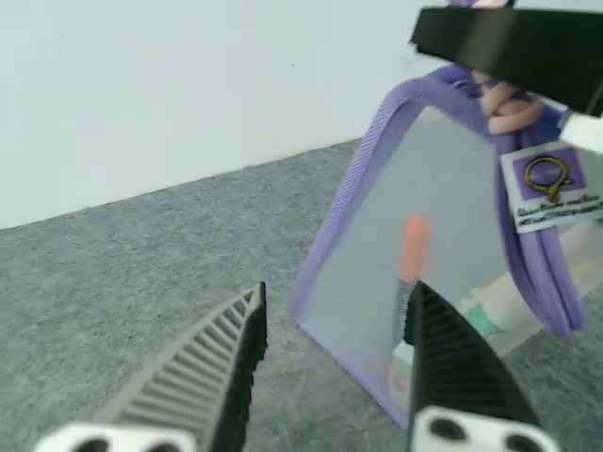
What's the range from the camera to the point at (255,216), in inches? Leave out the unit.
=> 19.8
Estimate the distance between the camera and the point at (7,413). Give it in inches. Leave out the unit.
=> 11.9
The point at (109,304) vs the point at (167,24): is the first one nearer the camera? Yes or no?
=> yes
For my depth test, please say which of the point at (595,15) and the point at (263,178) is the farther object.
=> point at (263,178)
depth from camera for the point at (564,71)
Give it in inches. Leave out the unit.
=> 4.2
